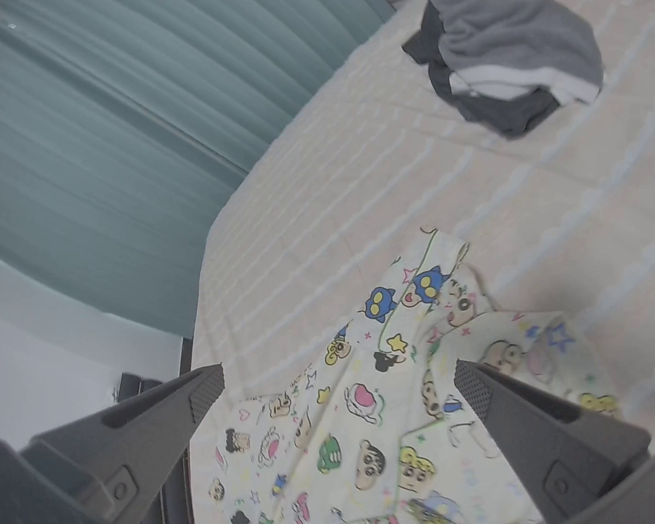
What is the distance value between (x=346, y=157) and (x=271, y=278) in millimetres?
316

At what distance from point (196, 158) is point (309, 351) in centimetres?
130.4

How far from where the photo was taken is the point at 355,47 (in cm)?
105.7

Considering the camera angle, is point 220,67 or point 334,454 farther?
point 220,67

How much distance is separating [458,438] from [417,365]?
0.079m

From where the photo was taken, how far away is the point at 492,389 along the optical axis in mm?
67

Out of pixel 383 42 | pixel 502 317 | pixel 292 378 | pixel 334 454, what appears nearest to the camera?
pixel 502 317

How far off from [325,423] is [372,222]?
0.951 feet

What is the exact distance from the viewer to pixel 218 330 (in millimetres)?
657

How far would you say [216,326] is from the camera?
2.227 feet

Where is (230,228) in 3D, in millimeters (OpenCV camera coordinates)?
(-390, -129, 962)

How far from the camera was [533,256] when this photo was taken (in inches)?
7.56

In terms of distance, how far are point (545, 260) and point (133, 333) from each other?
251.2 centimetres

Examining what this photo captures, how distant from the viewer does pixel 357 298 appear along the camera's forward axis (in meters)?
0.337

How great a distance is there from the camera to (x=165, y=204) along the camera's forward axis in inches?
52.95

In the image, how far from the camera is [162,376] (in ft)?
5.809

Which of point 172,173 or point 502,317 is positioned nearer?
point 502,317

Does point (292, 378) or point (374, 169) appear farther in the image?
point (374, 169)

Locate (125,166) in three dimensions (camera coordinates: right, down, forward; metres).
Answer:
(-1.152, -0.520, 1.113)

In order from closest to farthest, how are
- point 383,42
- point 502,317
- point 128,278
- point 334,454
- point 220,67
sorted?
point 502,317, point 334,454, point 383,42, point 220,67, point 128,278

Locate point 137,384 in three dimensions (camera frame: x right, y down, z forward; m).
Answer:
(-1.468, 0.966, 1.550)

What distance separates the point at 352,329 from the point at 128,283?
6.591 ft

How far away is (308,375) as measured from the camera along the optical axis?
1.109ft
